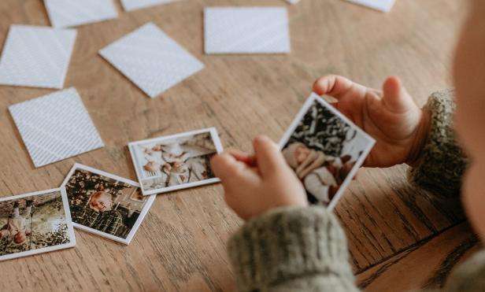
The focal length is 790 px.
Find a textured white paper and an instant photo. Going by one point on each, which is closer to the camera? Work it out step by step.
Textured white paper: pixel (151, 60), depth ≈ 71.9 cm
Instant photo: pixel (324, 150), depth ≈ 56.1 cm
Comparison: 56.1 < 71.9
Answer: instant photo
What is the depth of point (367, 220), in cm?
61.3
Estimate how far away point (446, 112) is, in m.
0.605
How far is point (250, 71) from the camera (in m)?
0.714
